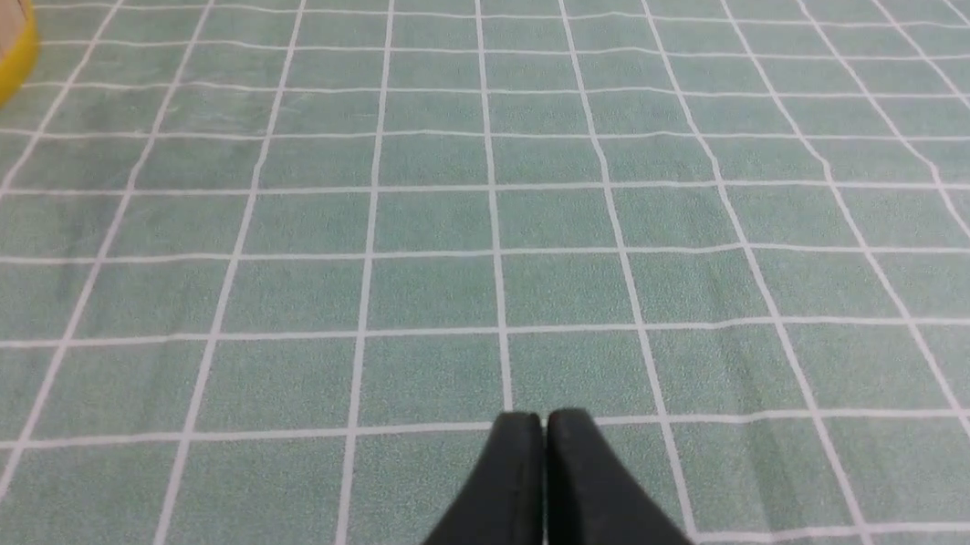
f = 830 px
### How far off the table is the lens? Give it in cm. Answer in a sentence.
It's 21.0 cm up.

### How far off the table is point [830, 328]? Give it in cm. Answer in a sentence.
Its height is 0.0 cm.

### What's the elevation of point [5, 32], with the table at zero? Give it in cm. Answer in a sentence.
Its height is 2.4 cm.

